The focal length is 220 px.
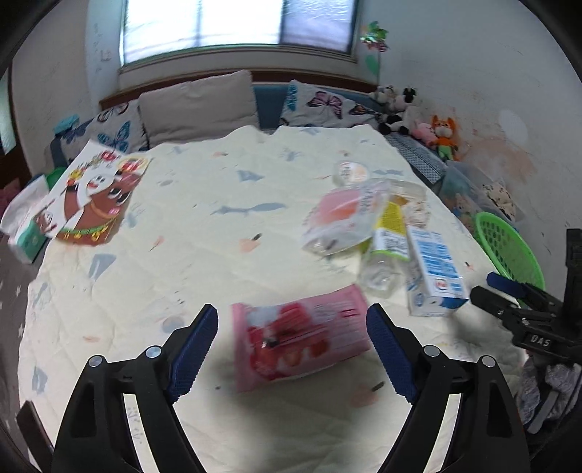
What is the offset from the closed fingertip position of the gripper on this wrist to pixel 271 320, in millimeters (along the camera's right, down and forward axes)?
(-14, 22, 39)

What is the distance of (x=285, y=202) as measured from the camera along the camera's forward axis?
326 millimetres

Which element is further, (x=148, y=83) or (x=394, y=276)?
(x=148, y=83)

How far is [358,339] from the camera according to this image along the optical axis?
16.9 centimetres

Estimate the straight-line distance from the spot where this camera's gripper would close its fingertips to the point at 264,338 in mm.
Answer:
53

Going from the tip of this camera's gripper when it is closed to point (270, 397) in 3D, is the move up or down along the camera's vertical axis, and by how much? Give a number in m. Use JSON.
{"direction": "down", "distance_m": 0.090}

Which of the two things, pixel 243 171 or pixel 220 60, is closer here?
pixel 243 171

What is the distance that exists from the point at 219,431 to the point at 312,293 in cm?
16.3

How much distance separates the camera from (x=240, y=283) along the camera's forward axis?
230 millimetres

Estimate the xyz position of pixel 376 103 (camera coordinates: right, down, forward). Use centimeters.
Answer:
(57.0, -94.8, 117.8)

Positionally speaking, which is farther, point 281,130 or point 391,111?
point 391,111

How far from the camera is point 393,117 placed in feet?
3.73

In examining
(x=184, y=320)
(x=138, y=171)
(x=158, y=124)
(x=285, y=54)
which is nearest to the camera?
(x=184, y=320)

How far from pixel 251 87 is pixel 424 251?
111.7 cm

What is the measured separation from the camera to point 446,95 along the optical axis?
845 mm

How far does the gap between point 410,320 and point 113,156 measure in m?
0.60

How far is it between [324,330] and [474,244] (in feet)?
1.16

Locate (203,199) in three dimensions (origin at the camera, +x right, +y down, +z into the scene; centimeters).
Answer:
(-13.2, -7.2, 31.7)

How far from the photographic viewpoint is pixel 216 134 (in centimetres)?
95.6

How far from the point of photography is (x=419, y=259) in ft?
0.71

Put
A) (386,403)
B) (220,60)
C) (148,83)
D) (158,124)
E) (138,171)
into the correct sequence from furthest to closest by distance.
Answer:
(220,60)
(148,83)
(158,124)
(138,171)
(386,403)

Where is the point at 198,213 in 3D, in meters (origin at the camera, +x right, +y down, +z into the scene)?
(-0.129, -0.048, 0.296)

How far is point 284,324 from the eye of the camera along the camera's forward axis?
0.554ft

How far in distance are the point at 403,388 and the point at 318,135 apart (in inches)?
21.77

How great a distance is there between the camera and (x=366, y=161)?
461 millimetres

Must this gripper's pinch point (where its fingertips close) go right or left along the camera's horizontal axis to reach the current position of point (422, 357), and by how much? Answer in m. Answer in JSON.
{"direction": "right", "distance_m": 0.049}

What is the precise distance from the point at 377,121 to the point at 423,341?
1.36 metres
